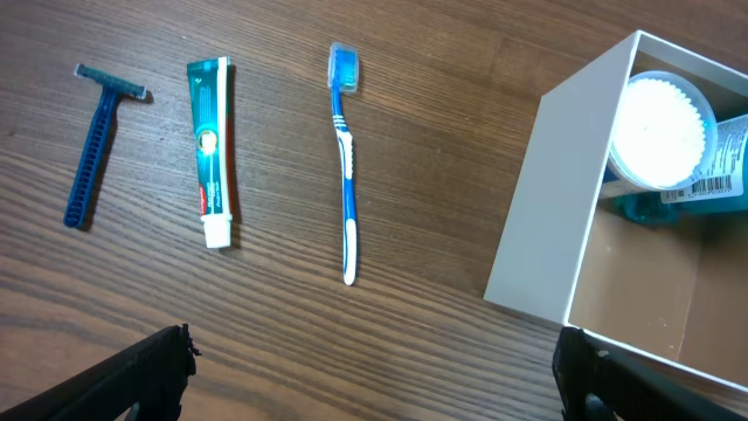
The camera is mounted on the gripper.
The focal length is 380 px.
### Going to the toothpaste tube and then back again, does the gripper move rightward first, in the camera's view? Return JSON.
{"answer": "no"}

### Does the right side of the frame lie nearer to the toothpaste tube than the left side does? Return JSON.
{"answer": "no"}

